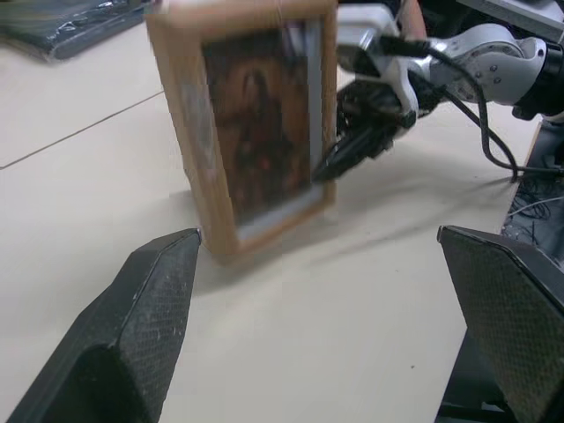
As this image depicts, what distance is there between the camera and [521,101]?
1.044 feet

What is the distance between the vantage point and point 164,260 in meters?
0.07

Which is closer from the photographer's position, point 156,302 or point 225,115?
point 156,302

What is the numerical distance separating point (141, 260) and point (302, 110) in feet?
0.67

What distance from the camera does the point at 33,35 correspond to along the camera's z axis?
496 millimetres

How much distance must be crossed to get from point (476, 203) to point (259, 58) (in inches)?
10.20

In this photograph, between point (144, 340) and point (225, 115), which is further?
point (225, 115)

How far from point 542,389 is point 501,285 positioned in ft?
0.07

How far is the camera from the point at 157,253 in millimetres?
74

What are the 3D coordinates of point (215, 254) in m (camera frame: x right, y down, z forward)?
(-0.051, 0.032, 0.267)

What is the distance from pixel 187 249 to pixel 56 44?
1.831ft

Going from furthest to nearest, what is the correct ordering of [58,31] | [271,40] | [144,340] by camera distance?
[58,31] > [271,40] > [144,340]

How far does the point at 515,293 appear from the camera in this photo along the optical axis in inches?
2.69

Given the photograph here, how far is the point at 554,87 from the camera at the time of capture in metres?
0.30

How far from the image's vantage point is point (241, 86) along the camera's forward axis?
0.22m

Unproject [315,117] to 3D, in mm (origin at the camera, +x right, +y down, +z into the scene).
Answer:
(25, -71, 260)

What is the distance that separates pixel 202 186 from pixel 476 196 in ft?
0.90

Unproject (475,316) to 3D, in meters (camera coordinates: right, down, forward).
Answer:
(0.047, 0.025, 0.083)

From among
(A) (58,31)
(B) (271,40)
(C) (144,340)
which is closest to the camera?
(C) (144,340)

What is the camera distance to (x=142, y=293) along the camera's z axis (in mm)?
64

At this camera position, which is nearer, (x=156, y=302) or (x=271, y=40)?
(x=156, y=302)

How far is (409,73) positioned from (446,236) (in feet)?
0.78

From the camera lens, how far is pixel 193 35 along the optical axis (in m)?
0.18
